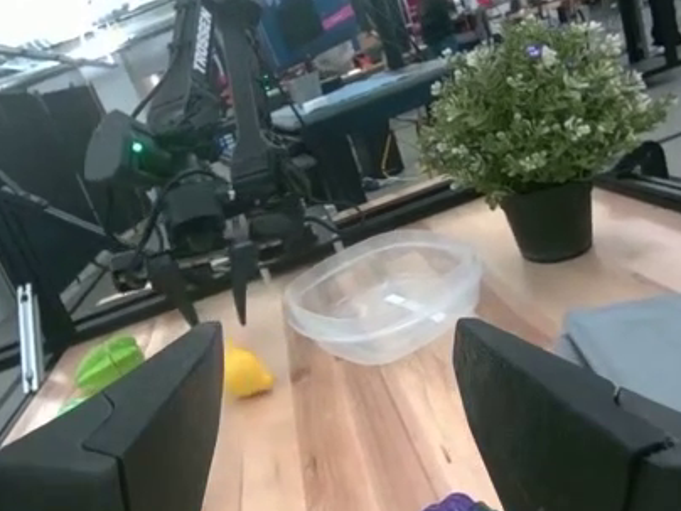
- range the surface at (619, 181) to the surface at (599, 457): 65 cm
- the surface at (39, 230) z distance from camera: 71 cm
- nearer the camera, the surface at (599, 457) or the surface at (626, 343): the surface at (599, 457)
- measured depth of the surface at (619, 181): 64 cm
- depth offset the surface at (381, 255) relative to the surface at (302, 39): -59 cm
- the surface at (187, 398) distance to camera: 8 cm
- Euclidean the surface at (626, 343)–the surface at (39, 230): 69 cm
